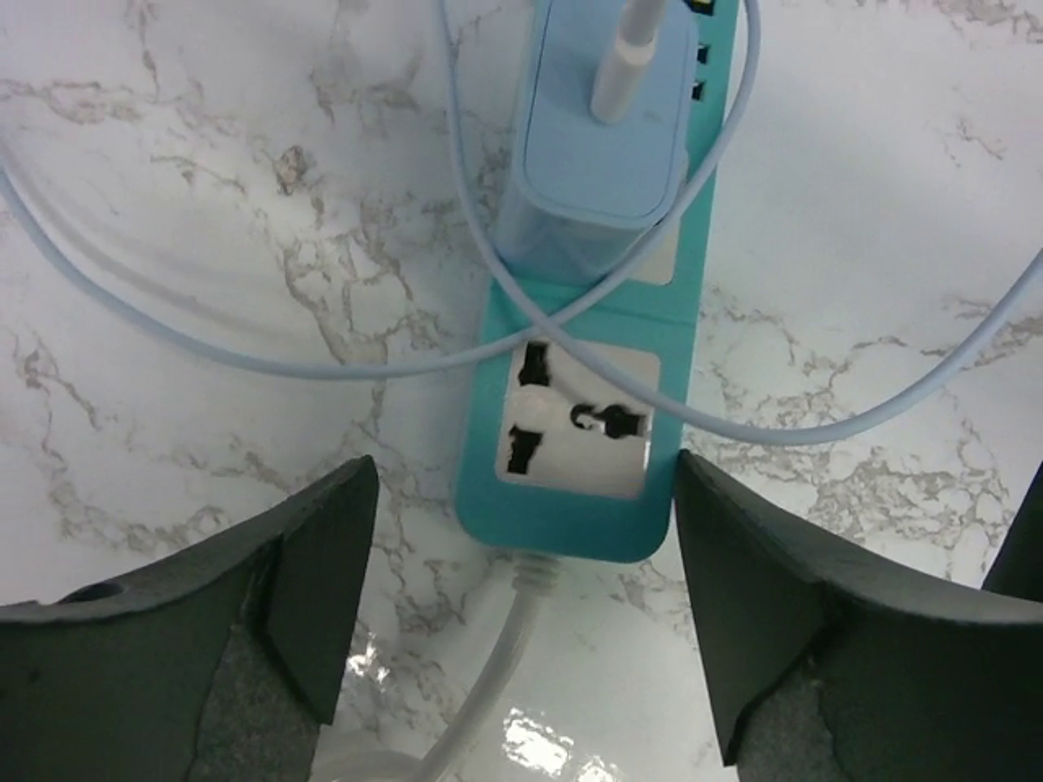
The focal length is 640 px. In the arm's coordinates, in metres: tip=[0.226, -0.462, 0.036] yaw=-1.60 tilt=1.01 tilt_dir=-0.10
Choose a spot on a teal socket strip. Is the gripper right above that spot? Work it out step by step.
Teal socket strip: at (563, 518)
Where the gripper would land: (523, 473)
Gap right in the image ≈ 0.007 m
Gap up in the image ≈ -0.010 m
Image right, in the arm's axes = (cos(yaw), sin(yaw)) = (cos(-1.60), sin(-1.60)) = (-0.029, -1.000)
Image up, in the arm's axes = (-sin(yaw), cos(yaw)) = (1.000, -0.029)
Move = gap right × image right + gap up × image up = 0.007 × (-0.029, -1.000) + (-0.010) × (1.000, -0.029) = (-0.010, -0.007) m
Target = tip + move = (0.226, -0.462) + (-0.010, -0.007) = (0.216, -0.469) m
Length of the move = √((-0.010)² + (-0.007)²) = 0.012 m
Lined up (within 0.02 m)? 0.012 < 0.02, so yes
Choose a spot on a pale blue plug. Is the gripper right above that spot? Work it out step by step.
Pale blue plug: at (595, 139)
Where the gripper would land: (523, 473)
Gap right in the image ≈ 0.005 m
Gap up in the image ≈ 0.053 m
Image right, in the arm's axes = (cos(yaw), sin(yaw)) = (cos(-1.60), sin(-1.60)) = (-0.029, -1.000)
Image up, in the arm's axes = (-sin(yaw), cos(yaw)) = (1.000, -0.029)
Move = gap right × image right + gap up × image up = 0.005 × (-0.029, -1.000) + 0.053 × (1.000, -0.029) = (0.053, -0.007) m
Target = tip + move = (0.226, -0.462) + (0.053, -0.007) = (0.279, -0.469) m
Length of the move = √(0.053² + (-0.007)²) = 0.053 m
Lined up (within 0.02 m)? 0.053 ≥ 0.02, so no
